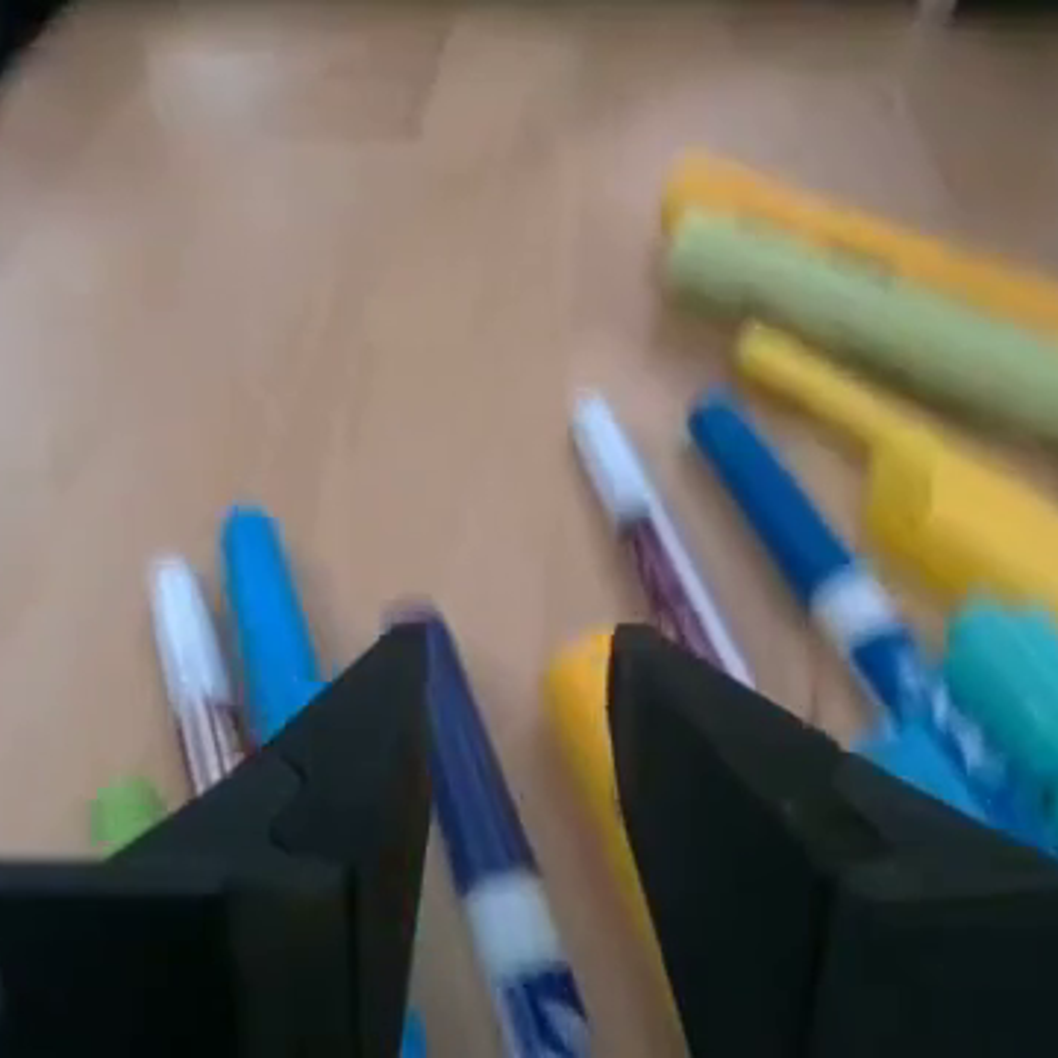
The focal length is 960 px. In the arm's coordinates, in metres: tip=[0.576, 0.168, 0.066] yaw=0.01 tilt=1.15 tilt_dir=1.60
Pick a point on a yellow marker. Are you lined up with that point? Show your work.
Yellow marker: pixel (1030, 304)
Spot straight below the gripper: (499, 879)
Gap right in the picture ≈ 0.116 m
Gap up in the picture ≈ 0.112 m
Picture right, in the arm's axes = (cos(yaw), sin(yaw)) = (cos(0.01), sin(0.01)) = (1.000, 0.010)
Picture up, in the arm's axes = (-sin(yaw), cos(yaw)) = (-0.010, 1.000)
Move = gap right × picture right + gap up × picture up = 0.116 × (1.000, 0.010) + 0.112 × (-0.010, 1.000) = (0.115, 0.113) m
New position = tip + move = (0.576, 0.168) + (0.115, 0.113) = (0.691, 0.281) m
Length of the move = √(0.115² + 0.113²) = 0.161 m
Lined up (within 0.02 m)? 0.161 ≥ 0.02, so no
